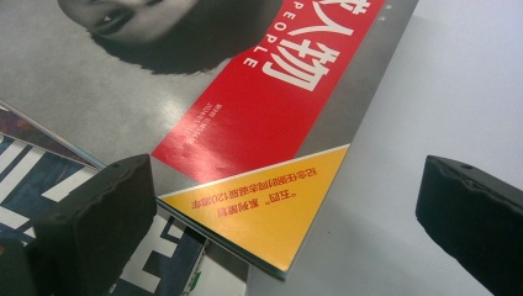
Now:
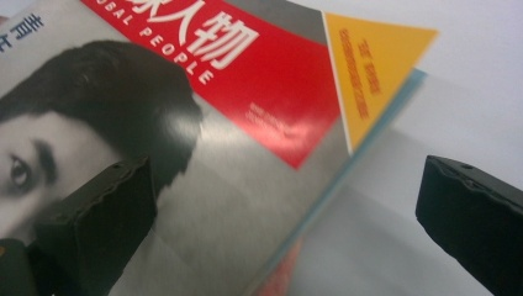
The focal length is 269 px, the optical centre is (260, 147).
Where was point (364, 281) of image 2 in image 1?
[394, 79]
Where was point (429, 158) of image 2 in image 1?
on the gripper
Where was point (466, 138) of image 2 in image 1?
[451, 12]
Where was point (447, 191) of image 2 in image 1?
on the gripper
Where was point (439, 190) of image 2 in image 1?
on the gripper
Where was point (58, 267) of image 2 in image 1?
on the gripper
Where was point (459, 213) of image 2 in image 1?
on the gripper
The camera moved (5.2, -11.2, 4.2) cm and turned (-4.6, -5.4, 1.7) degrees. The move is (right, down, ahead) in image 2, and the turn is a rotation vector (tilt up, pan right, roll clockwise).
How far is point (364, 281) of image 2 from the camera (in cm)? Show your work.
Same point in image 1: (394, 79)
Lens distortion: small
Without the rotation = (394, 79) rotated by (4.6, 5.4, -1.7) degrees = (429, 46)
Disparity in y = 46 − 281 = -235 px
Pixels from centre = 46 − 147 = -101 px
Depth = (focal length × move down − pixels from centre × move ahead) / disparity = (269 × (-11.2) − (-101) × 4.2) / (-235) = (-3012.8 − (-424.2)) / (-235) = -2588.6 / (-235) = 11.0 cm
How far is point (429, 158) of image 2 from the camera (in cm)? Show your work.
Same point in image 1: it moves with the camera, so can't triangulate
Depth ≈ 8.0 cm
